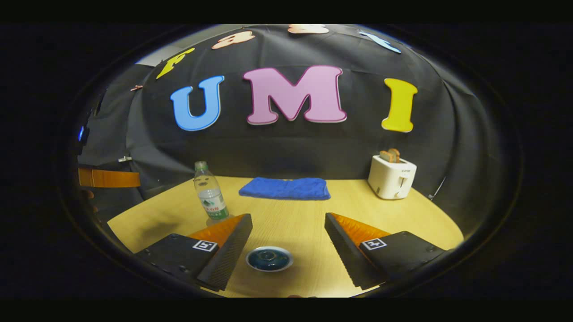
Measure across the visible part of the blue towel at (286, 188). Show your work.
True span ≈ 35.1 cm
Opposite edges: (242, 187), (327, 189)
Span in pixels = √((327 - 242)² + (189 - 187)²) = 85 px
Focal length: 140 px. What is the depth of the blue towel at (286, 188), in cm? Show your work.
Distance = focal length · true span / span in pixels = 140 · 35.1 / 85 = 57.8 cm
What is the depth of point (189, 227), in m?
0.329
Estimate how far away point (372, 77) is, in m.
0.409
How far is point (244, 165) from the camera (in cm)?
67.6
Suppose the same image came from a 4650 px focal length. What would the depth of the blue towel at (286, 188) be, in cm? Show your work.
Distance = focal length · true span / span in pixels = 4650 · 35.1 / 85 = 1920.2 cm
